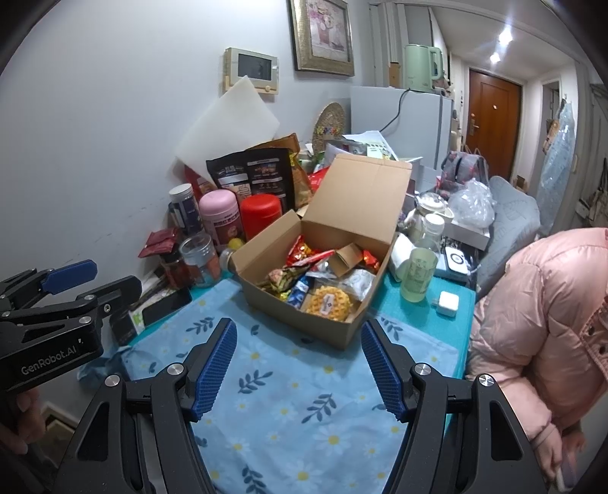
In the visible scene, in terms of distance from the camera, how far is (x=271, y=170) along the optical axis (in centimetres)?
57.5

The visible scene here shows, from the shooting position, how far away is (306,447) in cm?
26.1

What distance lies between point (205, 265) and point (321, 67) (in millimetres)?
952

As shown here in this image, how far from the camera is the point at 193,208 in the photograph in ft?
1.650

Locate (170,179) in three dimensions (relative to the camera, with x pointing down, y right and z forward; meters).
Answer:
(-0.221, -0.356, 0.549)

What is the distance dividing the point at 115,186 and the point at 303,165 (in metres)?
0.685

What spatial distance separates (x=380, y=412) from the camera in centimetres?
29.6

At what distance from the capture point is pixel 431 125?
0.813m

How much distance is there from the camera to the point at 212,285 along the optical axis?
1.793ft

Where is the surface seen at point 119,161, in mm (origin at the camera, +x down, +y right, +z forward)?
(-242, -441, 412)

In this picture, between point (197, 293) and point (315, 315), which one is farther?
point (197, 293)

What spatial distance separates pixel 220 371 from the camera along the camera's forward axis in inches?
3.58

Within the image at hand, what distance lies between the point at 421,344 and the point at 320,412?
0.741ft

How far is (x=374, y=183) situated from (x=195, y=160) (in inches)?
19.08

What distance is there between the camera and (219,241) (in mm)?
623

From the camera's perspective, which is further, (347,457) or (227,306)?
(227,306)

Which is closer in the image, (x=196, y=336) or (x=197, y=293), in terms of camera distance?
(x=196, y=336)

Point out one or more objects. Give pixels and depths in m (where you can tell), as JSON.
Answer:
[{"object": "round yellow waffle", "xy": [329, 302], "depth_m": 0.432}, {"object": "pink coat", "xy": [543, 323]}]
